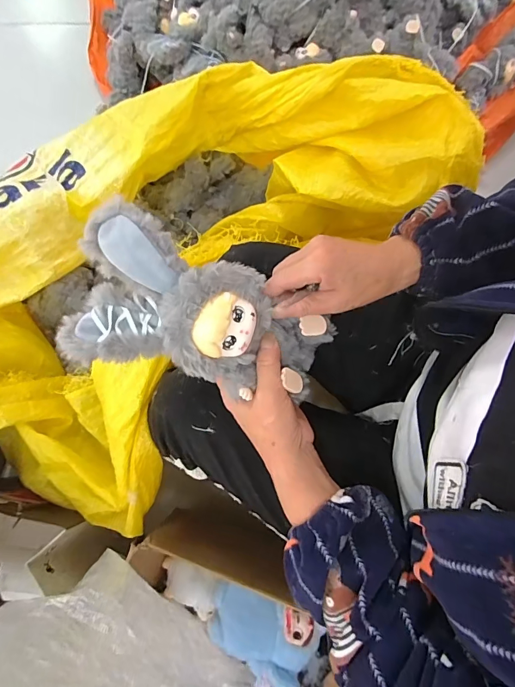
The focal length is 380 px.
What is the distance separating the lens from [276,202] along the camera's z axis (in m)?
0.622

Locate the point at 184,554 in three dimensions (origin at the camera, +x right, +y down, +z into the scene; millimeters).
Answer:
(-92, 267, 484)

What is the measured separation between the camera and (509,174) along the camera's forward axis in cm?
111.2

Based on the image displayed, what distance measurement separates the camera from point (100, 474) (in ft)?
1.763

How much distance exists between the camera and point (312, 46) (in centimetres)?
78.1

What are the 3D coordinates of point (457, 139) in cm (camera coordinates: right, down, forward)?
(22.4, -22.8, 42.8)

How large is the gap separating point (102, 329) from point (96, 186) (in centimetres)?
38.0

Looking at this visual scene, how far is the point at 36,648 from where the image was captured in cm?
33.7

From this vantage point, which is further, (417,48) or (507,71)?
(507,71)

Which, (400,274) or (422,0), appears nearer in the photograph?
(400,274)

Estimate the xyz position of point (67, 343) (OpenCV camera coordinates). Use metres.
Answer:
(-0.151, 0.000, 0.304)

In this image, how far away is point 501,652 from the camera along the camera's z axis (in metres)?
0.186

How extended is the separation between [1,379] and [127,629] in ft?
1.266

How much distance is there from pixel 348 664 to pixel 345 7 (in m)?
1.011

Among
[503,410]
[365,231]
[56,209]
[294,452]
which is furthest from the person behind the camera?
[365,231]

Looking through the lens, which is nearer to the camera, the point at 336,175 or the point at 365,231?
the point at 336,175

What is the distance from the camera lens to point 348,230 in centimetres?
68.8

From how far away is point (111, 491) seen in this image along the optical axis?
1.722 feet

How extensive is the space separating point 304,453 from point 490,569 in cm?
15.0

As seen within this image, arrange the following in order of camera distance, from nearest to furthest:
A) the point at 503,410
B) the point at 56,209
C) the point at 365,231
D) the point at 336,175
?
the point at 503,410 < the point at 336,175 < the point at 56,209 < the point at 365,231

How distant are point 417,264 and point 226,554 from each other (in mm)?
437

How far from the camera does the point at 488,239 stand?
1.021 feet

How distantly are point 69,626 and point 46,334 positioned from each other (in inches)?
18.95
